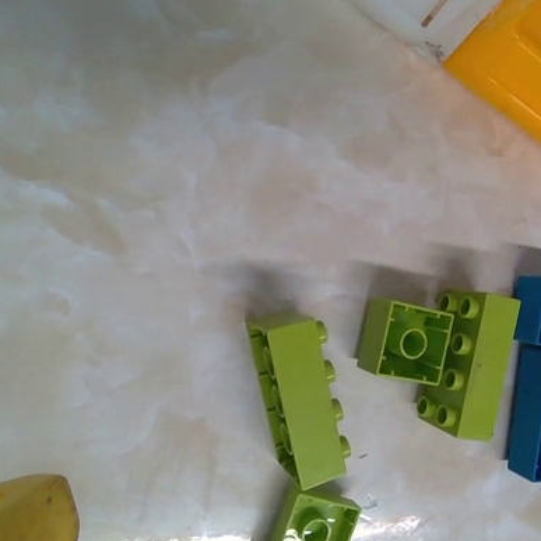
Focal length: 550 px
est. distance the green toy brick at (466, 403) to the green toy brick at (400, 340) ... 40 mm
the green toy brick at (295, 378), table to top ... 32 mm
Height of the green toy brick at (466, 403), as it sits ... 32 mm
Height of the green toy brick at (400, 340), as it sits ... 24 mm
